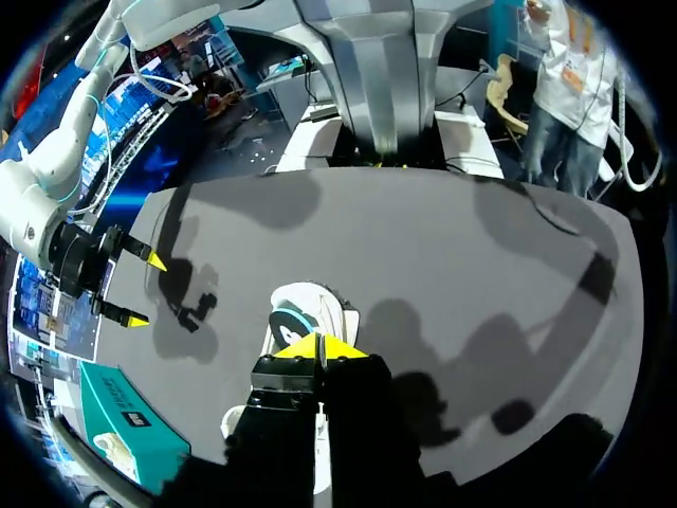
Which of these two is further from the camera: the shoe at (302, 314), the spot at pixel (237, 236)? spot at pixel (237, 236)
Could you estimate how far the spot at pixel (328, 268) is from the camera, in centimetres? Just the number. 33.6
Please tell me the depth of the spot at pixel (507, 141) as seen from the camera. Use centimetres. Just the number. 122.9
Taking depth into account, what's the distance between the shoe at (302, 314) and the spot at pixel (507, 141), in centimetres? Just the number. 204.1
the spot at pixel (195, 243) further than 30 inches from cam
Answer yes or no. No.
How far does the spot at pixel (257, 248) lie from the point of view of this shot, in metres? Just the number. 0.387
